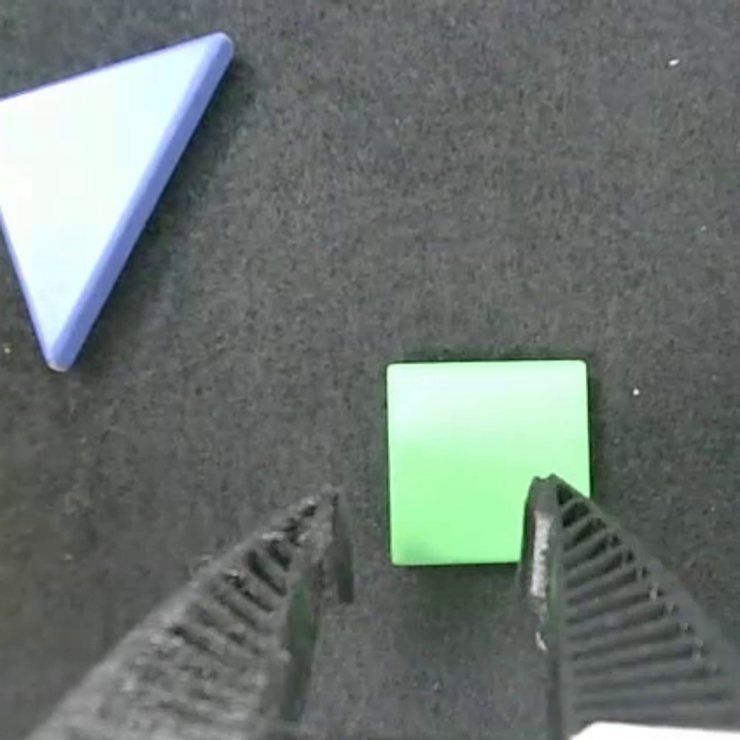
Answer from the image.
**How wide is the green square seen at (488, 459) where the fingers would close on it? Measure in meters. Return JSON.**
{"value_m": 0.036}

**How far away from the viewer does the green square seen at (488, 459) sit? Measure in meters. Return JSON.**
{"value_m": 0.140}

